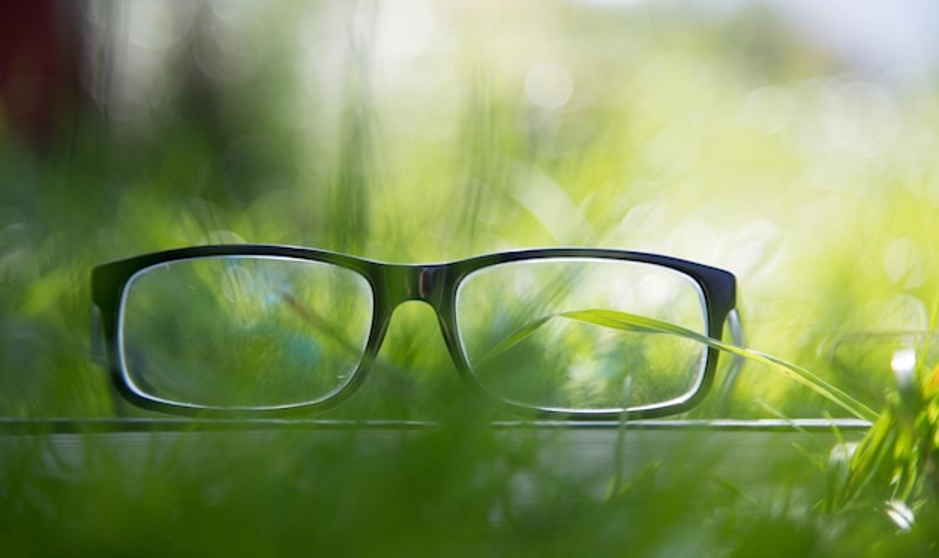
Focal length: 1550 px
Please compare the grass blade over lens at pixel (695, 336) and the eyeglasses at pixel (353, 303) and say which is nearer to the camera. It's the grass blade over lens.
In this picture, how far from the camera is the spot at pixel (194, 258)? Estimated at 34.4 cm.
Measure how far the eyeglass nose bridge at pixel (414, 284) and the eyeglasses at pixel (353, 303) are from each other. 1.9 cm or so.
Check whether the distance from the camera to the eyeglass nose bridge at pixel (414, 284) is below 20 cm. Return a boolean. False
